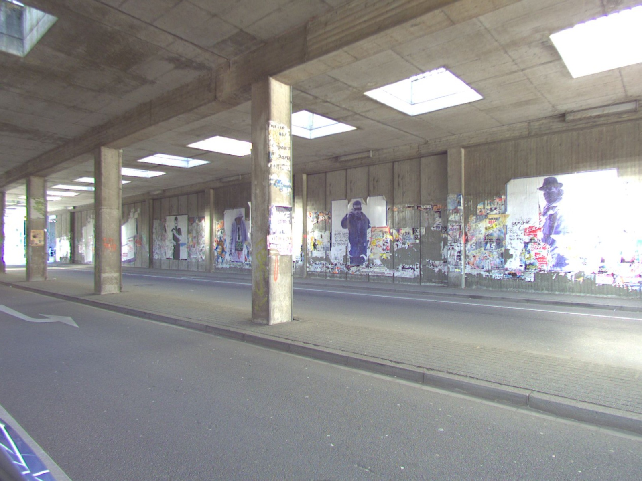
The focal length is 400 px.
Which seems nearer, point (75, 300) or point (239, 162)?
point (75, 300)

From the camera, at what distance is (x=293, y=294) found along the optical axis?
23.1ft

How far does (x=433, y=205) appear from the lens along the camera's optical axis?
1365 cm

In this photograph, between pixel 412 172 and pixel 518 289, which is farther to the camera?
pixel 412 172

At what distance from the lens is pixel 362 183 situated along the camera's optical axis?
15604mm

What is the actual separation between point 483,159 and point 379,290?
5.26 m

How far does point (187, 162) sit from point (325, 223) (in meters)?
6.89

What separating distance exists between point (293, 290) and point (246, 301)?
3890mm

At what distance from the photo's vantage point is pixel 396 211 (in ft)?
48.0

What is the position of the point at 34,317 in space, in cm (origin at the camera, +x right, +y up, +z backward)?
(-609, -159, -860)

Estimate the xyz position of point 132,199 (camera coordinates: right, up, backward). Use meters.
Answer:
(-13.22, 2.79, -28.24)

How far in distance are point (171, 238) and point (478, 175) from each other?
1923 centimetres

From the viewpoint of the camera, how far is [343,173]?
16.3m

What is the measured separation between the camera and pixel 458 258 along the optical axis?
12824mm

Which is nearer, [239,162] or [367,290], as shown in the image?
[367,290]

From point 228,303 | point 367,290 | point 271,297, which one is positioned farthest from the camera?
point 367,290

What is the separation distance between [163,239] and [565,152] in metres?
22.7

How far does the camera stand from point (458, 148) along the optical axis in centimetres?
1283

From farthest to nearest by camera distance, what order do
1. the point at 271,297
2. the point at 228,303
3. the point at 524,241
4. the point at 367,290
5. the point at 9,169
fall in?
the point at 9,169, the point at 367,290, the point at 524,241, the point at 228,303, the point at 271,297

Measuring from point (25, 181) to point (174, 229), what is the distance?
900 cm

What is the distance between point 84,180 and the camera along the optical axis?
21913 millimetres

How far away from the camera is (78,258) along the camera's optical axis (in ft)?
118

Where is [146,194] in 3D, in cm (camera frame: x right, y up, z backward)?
(-1168, 299, -2697)
